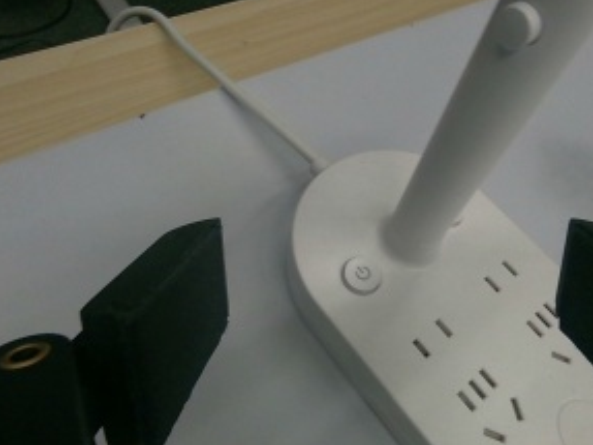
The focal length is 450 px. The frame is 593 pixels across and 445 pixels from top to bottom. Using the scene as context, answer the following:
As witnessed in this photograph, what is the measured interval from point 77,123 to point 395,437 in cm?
23.8

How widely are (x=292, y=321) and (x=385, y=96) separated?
0.154 metres

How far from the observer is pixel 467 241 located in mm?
190

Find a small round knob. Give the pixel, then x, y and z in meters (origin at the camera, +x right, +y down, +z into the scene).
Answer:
(517, 27), at (0.048, -0.042, 0.091)

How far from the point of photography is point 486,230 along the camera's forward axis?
0.194 metres

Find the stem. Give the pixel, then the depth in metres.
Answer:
[476, 112], 0.115 metres

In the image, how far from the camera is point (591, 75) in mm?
307

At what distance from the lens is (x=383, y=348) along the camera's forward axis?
0.165m

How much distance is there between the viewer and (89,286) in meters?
0.199

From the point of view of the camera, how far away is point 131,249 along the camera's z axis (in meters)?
0.209

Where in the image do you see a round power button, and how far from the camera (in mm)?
(360,276), 176 mm

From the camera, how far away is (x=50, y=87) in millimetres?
281

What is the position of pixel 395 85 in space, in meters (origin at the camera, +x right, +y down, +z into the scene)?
(0.064, -0.087, 0.279)

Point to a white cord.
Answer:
[224,85]

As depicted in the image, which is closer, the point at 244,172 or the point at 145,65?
the point at 244,172

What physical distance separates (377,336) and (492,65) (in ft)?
0.343

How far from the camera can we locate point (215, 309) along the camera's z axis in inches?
3.70

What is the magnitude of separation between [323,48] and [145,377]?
296 mm

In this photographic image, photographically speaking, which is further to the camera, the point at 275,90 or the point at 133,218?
the point at 275,90

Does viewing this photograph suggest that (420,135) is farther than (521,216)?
Yes

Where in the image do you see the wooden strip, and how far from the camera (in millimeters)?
(120,81), 289 millimeters

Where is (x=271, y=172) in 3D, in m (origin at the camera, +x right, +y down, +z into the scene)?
(-0.012, -0.026, 0.237)
